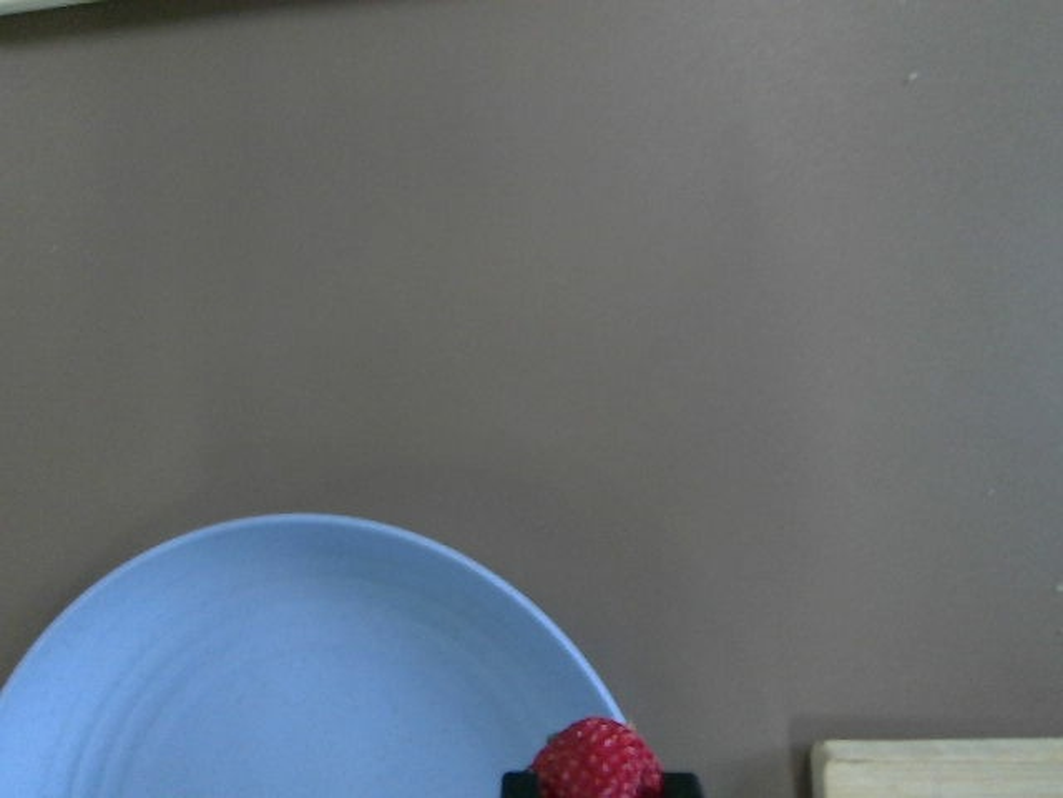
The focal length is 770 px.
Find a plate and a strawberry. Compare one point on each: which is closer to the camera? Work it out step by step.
Plate: pixel (299, 667), depth ≈ 26.1 cm
Strawberry: pixel (595, 760), depth ≈ 14.3 cm
Depths: 14.3 < 26.1
Closer: strawberry
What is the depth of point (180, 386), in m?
0.284
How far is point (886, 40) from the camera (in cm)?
27.0
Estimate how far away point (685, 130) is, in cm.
27.4
